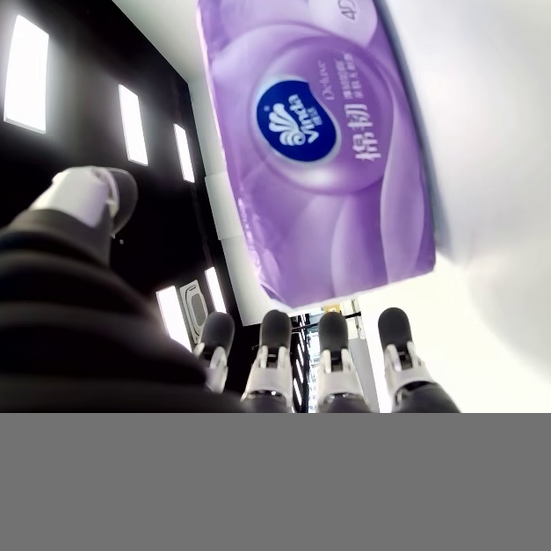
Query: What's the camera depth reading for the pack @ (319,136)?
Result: 11.5 centimeters
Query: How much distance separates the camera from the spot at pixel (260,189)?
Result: 12.0 centimeters
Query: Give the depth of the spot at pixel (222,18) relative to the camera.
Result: 11.5 centimeters
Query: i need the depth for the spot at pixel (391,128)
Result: 11.4 centimeters
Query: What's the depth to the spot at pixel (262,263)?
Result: 12.4 centimeters
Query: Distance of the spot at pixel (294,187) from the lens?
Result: 11.9 centimeters
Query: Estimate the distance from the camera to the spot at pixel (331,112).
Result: 11.3 centimeters
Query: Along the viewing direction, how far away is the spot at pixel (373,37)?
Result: 11.0 centimeters
